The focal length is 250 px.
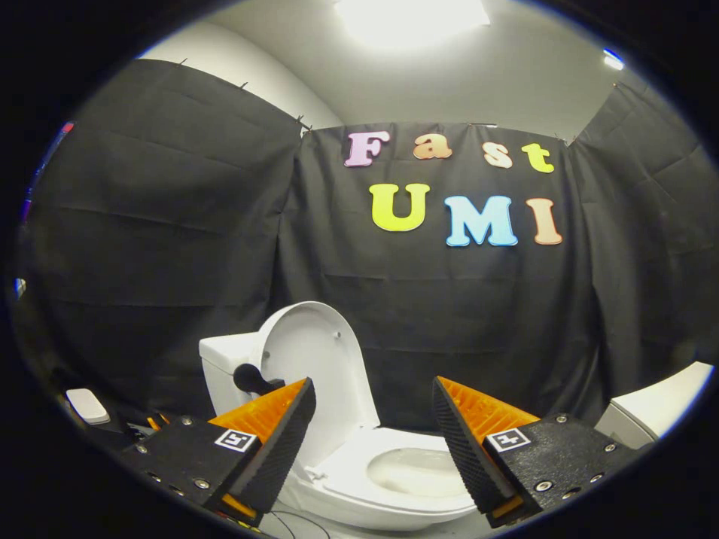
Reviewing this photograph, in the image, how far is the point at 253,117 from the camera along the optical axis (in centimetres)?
116.2

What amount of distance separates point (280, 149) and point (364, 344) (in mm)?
1464

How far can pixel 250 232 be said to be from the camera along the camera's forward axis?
3.984 feet

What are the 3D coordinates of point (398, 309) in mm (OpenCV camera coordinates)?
(192, 228, 1190)

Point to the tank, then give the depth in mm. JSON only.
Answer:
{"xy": [223, 366], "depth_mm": 318}

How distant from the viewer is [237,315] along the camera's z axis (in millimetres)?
1105

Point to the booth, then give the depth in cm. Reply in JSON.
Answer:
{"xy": [193, 246], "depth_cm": 93.9}

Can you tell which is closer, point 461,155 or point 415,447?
point 415,447

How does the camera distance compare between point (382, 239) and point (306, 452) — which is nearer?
point (306, 452)

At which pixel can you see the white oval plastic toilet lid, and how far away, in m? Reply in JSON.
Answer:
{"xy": [313, 359], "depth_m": 0.493}

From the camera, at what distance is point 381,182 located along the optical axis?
1367 mm

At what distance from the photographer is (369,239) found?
4.271ft

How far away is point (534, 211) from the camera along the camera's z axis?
1.079m

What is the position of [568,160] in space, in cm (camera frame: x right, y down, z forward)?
(134.0, -85.8, 101.6)

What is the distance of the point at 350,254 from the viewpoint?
130.4 cm

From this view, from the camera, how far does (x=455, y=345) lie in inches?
42.49

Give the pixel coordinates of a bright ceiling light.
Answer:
(411, 16)

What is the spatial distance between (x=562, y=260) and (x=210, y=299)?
1786 millimetres

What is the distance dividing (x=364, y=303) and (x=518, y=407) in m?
1.089

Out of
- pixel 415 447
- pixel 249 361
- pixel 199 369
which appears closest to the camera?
pixel 249 361

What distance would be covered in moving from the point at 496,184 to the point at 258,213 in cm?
135.7
